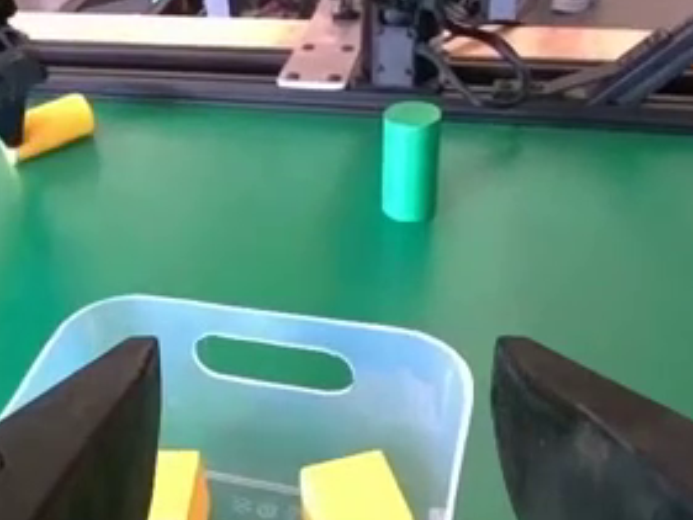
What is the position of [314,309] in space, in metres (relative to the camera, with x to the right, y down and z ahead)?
(-0.017, 0.024, 0.396)

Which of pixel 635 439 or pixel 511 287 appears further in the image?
pixel 511 287

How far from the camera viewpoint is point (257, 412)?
0.292m

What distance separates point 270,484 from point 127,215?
0.711 ft

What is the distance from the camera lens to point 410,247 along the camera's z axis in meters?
0.435

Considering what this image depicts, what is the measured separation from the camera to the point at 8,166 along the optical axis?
515 mm

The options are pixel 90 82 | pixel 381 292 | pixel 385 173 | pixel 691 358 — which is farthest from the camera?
pixel 90 82

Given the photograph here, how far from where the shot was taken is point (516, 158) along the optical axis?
508mm

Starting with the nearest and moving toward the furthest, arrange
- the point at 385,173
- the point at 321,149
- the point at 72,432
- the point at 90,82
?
1. the point at 72,432
2. the point at 385,173
3. the point at 321,149
4. the point at 90,82

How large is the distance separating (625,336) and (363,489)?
16.8 cm

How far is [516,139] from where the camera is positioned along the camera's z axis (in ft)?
1.732

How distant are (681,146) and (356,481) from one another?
1.153ft

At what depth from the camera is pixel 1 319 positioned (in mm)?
389

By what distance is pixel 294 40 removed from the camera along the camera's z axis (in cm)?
64.9

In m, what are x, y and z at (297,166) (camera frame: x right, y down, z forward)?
(-0.033, -0.060, 0.507)

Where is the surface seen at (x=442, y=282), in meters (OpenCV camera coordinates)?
(0.047, 0.011, 0.411)

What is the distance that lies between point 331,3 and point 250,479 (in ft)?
1.516

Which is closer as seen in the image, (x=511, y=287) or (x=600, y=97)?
(x=511, y=287)

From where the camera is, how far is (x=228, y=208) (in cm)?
46.9

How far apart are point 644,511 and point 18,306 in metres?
0.378

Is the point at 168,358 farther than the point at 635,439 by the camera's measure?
Yes

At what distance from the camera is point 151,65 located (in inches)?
24.42
